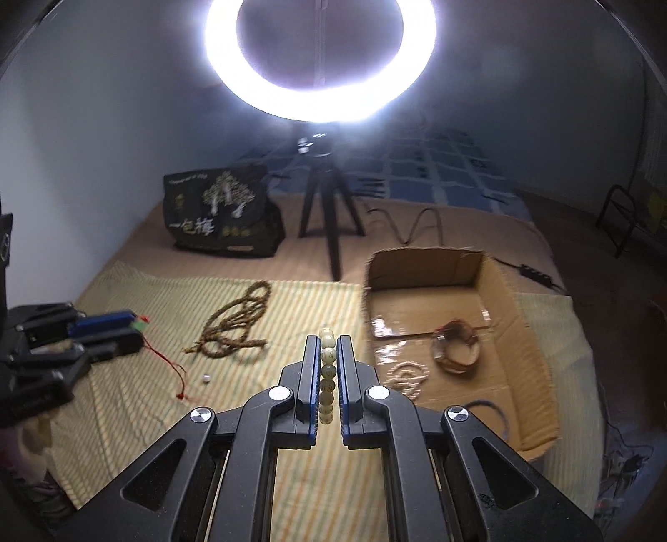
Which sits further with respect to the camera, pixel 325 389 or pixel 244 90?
pixel 244 90

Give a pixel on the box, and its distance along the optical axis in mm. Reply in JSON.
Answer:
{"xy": [517, 334], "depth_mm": 223}

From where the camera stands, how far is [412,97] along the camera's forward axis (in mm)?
795

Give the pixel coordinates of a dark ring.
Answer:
[488,413]

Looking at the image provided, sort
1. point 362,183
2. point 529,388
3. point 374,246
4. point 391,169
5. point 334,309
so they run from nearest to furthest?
point 529,388 → point 334,309 → point 374,246 → point 362,183 → point 391,169

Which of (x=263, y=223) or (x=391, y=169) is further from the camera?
(x=391, y=169)

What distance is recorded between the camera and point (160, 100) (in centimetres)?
48.8

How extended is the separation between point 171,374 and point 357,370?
0.946 ft

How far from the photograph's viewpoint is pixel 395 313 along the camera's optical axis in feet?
1.006

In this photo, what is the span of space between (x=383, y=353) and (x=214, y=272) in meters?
0.300

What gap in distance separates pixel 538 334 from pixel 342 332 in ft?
0.896

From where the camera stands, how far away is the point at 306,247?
43.5 centimetres

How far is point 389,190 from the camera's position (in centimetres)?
58.8

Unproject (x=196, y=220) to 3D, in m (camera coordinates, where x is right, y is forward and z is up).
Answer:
(-0.233, 0.404, 0.099)

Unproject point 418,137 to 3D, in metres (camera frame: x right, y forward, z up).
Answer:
(0.390, 0.943, 0.603)

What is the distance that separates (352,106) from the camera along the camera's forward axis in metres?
0.250

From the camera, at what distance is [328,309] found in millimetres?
329

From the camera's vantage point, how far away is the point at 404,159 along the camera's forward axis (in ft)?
2.498

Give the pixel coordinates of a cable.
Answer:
(406, 241)

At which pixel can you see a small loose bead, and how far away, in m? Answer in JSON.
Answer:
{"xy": [206, 377], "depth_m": 0.263}

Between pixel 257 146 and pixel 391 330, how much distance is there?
105.5 cm

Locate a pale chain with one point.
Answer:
(407, 375)

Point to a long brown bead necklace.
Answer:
(234, 329)
